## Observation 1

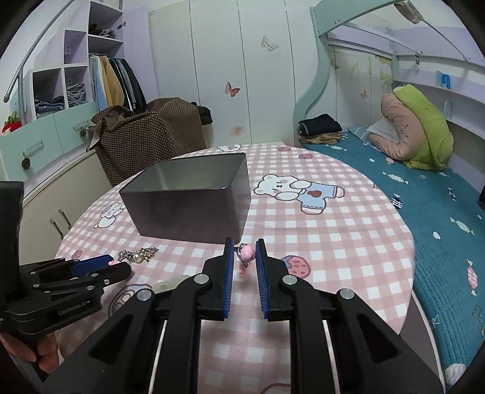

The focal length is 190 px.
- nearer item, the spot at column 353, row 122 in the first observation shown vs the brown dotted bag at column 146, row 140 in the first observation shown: the brown dotted bag at column 146, row 140 in the first observation shown
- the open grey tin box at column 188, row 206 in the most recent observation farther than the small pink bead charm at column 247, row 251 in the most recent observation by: 54 millimetres
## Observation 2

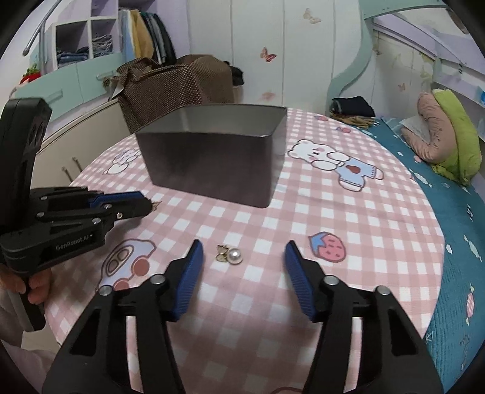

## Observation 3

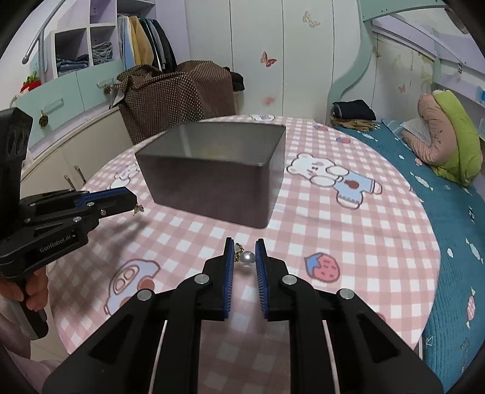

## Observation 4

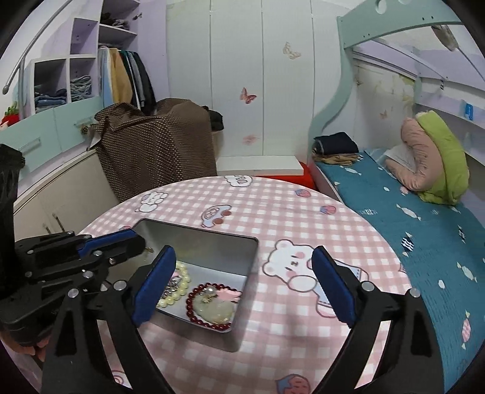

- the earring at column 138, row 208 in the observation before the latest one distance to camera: 164 millimetres
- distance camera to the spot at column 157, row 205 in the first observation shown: 185 millimetres
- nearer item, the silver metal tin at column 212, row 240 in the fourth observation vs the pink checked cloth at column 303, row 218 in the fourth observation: the silver metal tin
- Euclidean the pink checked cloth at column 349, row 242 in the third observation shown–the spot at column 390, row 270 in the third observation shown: 50 millimetres
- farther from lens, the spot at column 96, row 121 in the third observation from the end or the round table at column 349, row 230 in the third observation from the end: the spot at column 96, row 121 in the third observation from the end
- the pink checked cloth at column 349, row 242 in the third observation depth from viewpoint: 149 millimetres
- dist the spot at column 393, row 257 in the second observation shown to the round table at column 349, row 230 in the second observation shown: 49 millimetres
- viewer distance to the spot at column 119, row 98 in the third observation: 745 millimetres
